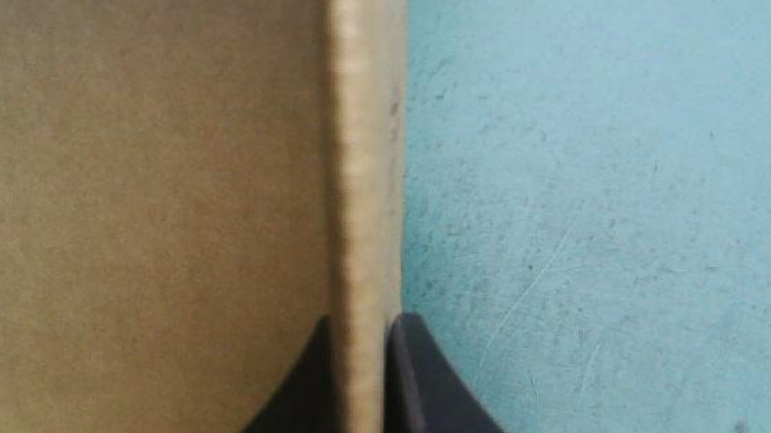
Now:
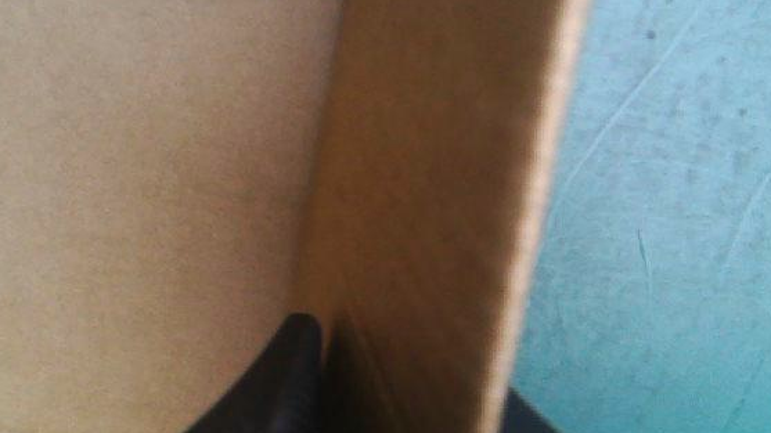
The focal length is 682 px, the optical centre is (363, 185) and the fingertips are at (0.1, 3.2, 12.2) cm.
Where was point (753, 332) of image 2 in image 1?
out of view
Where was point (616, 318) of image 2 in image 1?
[520, 423]
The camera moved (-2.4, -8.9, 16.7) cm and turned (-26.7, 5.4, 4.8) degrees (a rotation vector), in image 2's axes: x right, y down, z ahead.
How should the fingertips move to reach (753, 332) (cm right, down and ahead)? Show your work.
Same point in image 1: out of view, so can't triangulate
Estimated depth ~ 18.8 cm
Right of the camera ~ 10.6 cm
Down from the camera ~ 4.0 cm
From the fingertips = (right, down, depth) - fingertips = (10.6, 4.0, 18.8) - (0.1, 3.2, 12.2) = (10.5, 0.8, 6.6) cm
Would the fingertips close on that exact spot? no
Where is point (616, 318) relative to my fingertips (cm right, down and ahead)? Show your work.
Same point in image 1: (520, 423)
Lens distortion: small
Corrected for the turn = (520, 423) rotated by (26.7, -5.4, -4.8) degrees = (452, 84)
Shift in y = 84 - 318 = -234 px
Pixels from centre = 84 - 185 = -101 px
Depth = (focal length * move down - pixels from centre * move ahead) / shift = (682 * (-8.9) - (-101) * 16.7) / (-234) = (-6069.8 - (-1686.7)) / (-234) = -4383.1 / (-234) = 18.7 cm
Right of the camera = (x - centre x) * depth / focal length = (616 - 363) * 18.7 / 682 = 6.9 cm
Down from the camera = (y - centre y) * depth / focal length = (318 - 185) * 18.7 / 682 = 3.6 cm
From the fingertips = (right, down, depth) - fingertips = (6.9, 3.6, 18.7) - (0.1, 3.2, 12.2) = (6.8, 0.4, 6.5) cm
Would the fingertips close on that exact spot? no
